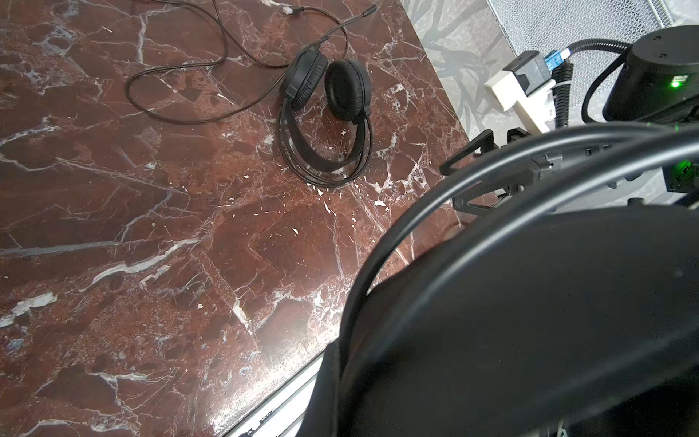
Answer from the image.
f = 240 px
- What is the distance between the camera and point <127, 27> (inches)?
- 14.6 in
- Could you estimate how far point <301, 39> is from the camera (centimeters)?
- 51.9 cm
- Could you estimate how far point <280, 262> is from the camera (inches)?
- 15.4 in
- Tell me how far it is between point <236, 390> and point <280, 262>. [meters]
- 0.168 m
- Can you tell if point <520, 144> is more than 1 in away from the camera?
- yes
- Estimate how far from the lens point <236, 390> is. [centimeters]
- 32.8 cm
